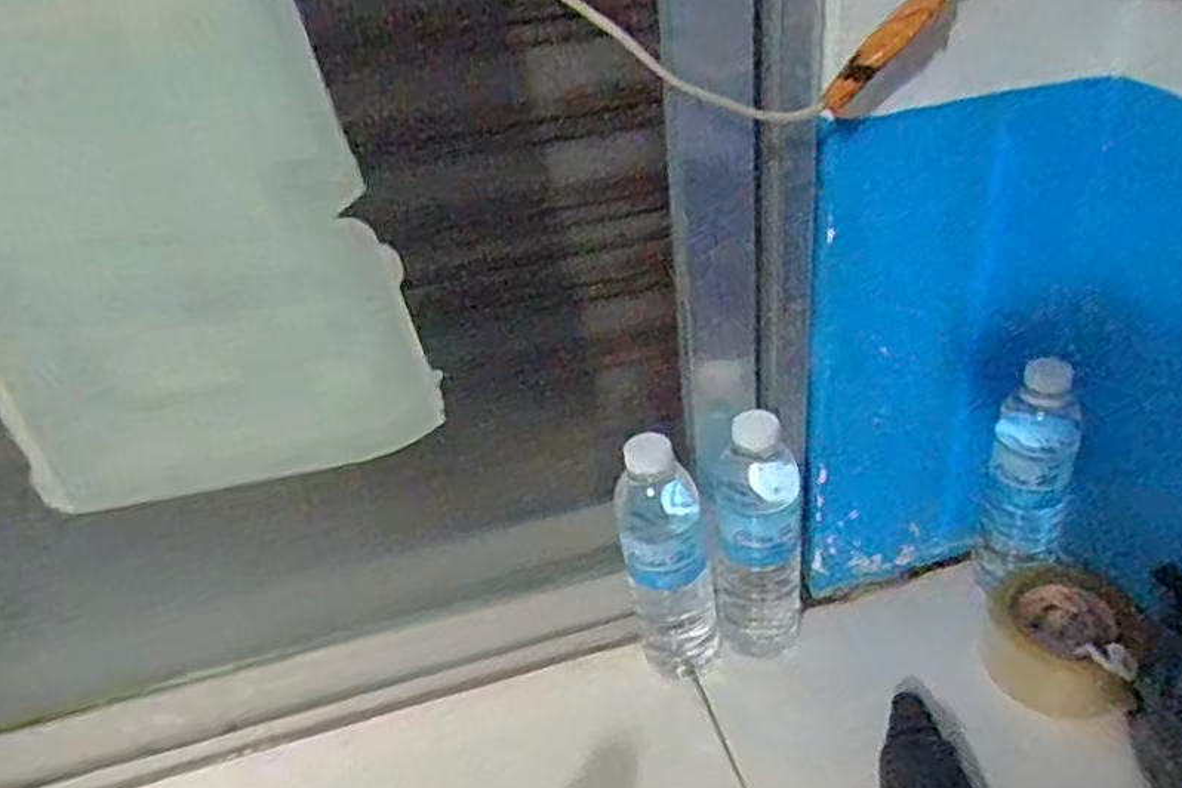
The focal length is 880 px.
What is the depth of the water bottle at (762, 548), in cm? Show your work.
Endpoints: (758, 409), (756, 656)
True span ~ 18.5 cm
Span in pixels = sqrt((758 - 756)**2 + (656 - 409)**2) = 247 px
Depth = focal length * true span / span in pixels = 880 * 18.5 / 247 = 65.9 cm
